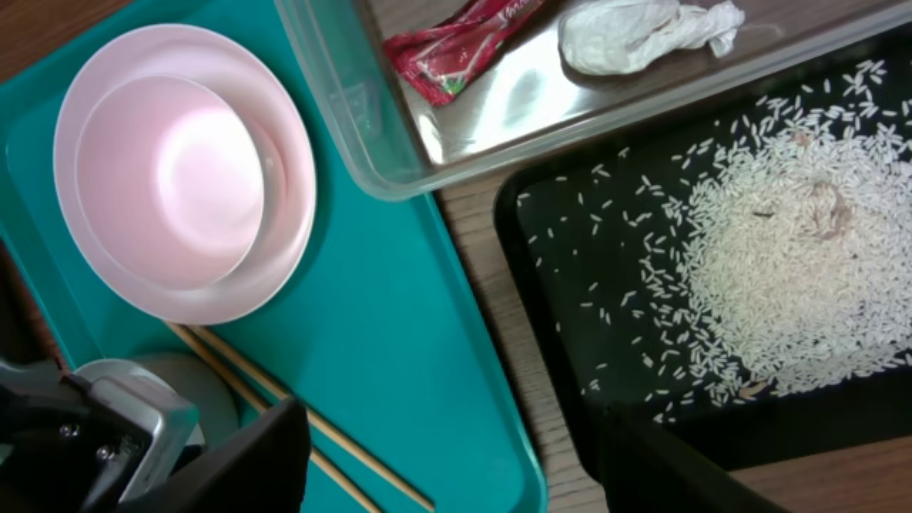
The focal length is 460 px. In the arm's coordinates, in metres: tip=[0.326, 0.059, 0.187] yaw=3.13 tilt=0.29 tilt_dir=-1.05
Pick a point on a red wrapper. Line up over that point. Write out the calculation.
Red wrapper: pixel (442, 56)
Going straight down, the gripper lands at: (501, 256)
Gap right in the picture ≈ -0.033 m
Gap up in the picture ≈ 0.114 m
Picture right, in the arm's axes = (cos(yaw), sin(yaw)) = (cos(3.13), sin(3.13)) = (-1.000, 0.012)
Picture up, in the arm's axes = (-sin(yaw), cos(yaw)) = (-0.012, -1.000)
Move = gap right × picture right + gap up × picture up = -0.033 × (-1.000, 0.012) + 0.114 × (-0.012, -1.000) = (0.032, -0.114) m
Goal = tip + move = (0.326, 0.059) + (0.032, -0.114) = (0.358, -0.055) m
Length of the move = √(0.032² + (-0.114)²) = 0.118 m
Already lined up (within 0.02 m)? 0.118 ≥ 0.02, so no
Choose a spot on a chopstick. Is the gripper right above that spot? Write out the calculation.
Chopstick: pixel (181, 332)
Going straight down, the gripper lands at: (501, 256)
Gap right in the picture ≈ -0.223 m
Gap up in the picture ≈ -0.062 m
Picture right, in the arm's axes = (cos(yaw), sin(yaw)) = (cos(3.13), sin(3.13)) = (-1.000, 0.012)
Picture up, in the arm's axes = (-sin(yaw), cos(yaw)) = (-0.012, -1.000)
Move = gap right × picture right + gap up × picture up = -0.223 × (-1.000, 0.012) + (-0.062) × (-0.012, -1.000) = (0.224, 0.059) m
Goal = tip + move = (0.326, 0.059) + (0.224, 0.059) = (0.550, 0.118) m
Length of the move = √(0.224² + 0.059²) = 0.232 m
Lined up (within 0.02 m)? 0.232 ≥ 0.02, so no
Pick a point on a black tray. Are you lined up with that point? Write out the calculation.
Black tray: pixel (852, 413)
Going straight down, the gripper lands at: (501, 256)
Gap right in the picture ≈ 0.192 m
Gap up in the picture ≈ -0.076 m
Picture right, in the arm's axes = (cos(yaw), sin(yaw)) = (cos(3.13), sin(3.13)) = (-1.000, 0.012)
Picture up, in the arm's axes = (-sin(yaw), cos(yaw)) = (-0.012, -1.000)
Move = gap right × picture right + gap up × picture up = 0.192 × (-1.000, 0.012) + (-0.076) × (-0.012, -1.000) = (-0.191, 0.078) m
Goal = tip + move = (0.326, 0.059) + (-0.191, 0.078) = (0.135, 0.137) m
Length of the move = √((-0.191)² + 0.078²) = 0.206 m
Lined up (within 0.02 m)? 0.206 ≥ 0.02, so no
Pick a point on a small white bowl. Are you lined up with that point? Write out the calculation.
Small white bowl: pixel (168, 168)
Going straight down, the gripper lands at: (501, 256)
Gap right in the picture ≈ -0.221 m
Gap up in the picture ≈ 0.052 m
Picture right, in the arm's axes = (cos(yaw), sin(yaw)) = (cos(3.13), sin(3.13)) = (-1.000, 0.012)
Picture up, in the arm's axes = (-sin(yaw), cos(yaw)) = (-0.012, -1.000)
Move = gap right × picture right + gap up × picture up = -0.221 × (-1.000, 0.012) + 0.052 × (-0.012, -1.000) = (0.220, -0.055) m
Goal = tip + move = (0.326, 0.059) + (0.220, -0.055) = (0.546, 0.004) m
Length of the move = √(0.220² + (-0.055)²) = 0.227 m
Lined up (within 0.02 m)? 0.227 ≥ 0.02, so no
